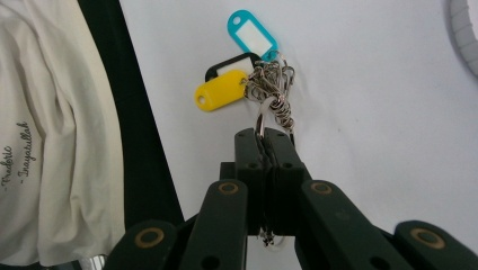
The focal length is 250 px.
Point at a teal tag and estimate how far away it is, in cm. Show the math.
Pixel: (251, 34)
Edges: (231, 15), (271, 58)
Span in pixels = sqrt((271 - 231)^2 + (58 - 15)^2) = 59 px
Physical span: about 4.6 cm
Depth = focal length * physical span / span in pixels = 250 * 4.6 / 59 = 19.5 cm
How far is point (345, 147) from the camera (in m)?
0.175
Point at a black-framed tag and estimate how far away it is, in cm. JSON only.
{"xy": [226, 65], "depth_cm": 19.2}
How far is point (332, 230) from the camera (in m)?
0.056
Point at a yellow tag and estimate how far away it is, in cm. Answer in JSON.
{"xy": [221, 90], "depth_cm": 18.9}
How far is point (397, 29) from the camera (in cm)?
16.0
